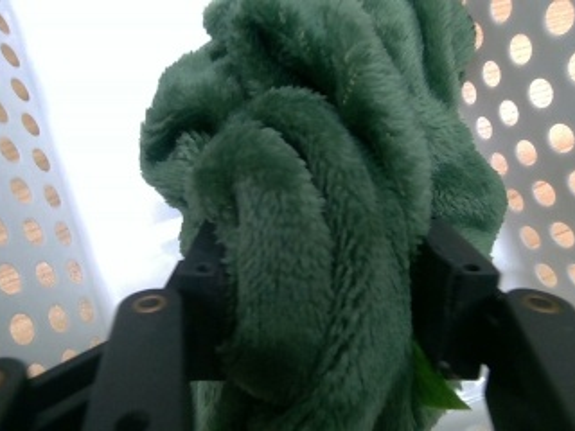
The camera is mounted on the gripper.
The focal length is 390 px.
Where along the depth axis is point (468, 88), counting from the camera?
14.2 centimeters
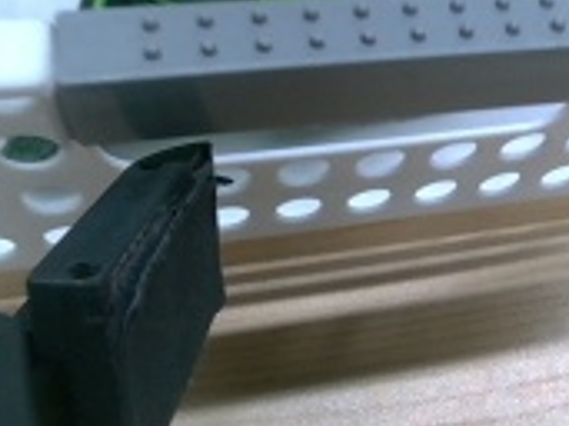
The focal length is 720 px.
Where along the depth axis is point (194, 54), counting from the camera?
8.6 centimeters
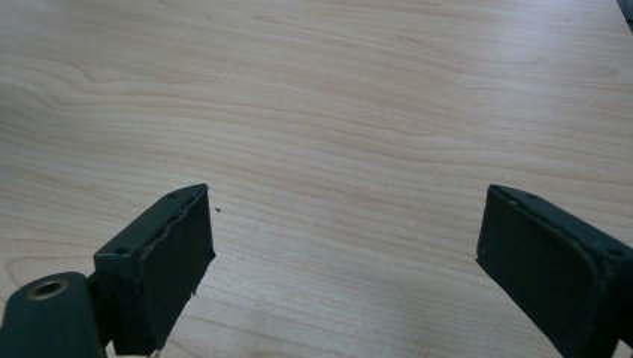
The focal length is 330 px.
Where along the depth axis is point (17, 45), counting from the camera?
24.2 centimeters
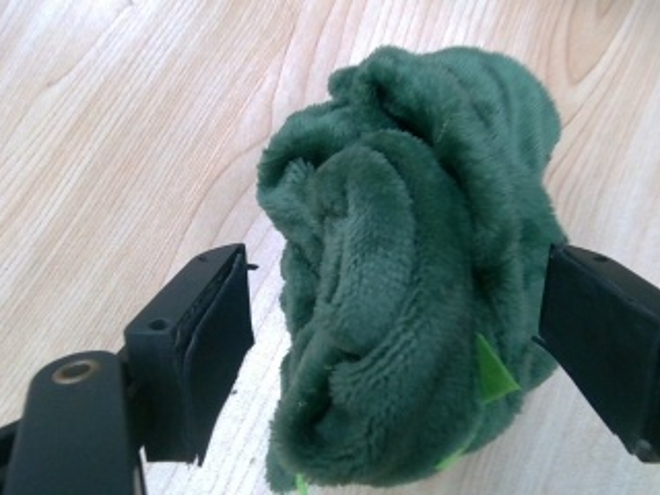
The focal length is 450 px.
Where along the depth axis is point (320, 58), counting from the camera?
21.0 centimeters
